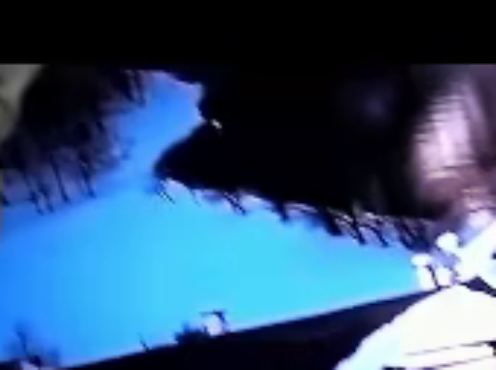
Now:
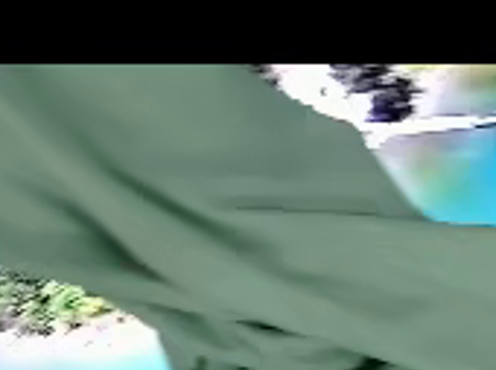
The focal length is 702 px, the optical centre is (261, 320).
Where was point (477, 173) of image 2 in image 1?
out of view
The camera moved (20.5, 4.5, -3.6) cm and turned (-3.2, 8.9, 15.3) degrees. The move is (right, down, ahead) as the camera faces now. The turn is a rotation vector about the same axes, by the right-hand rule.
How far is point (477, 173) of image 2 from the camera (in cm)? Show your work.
Match in image 1: out of view, so can't triangulate
Estimated depth ≈ 39.2 cm
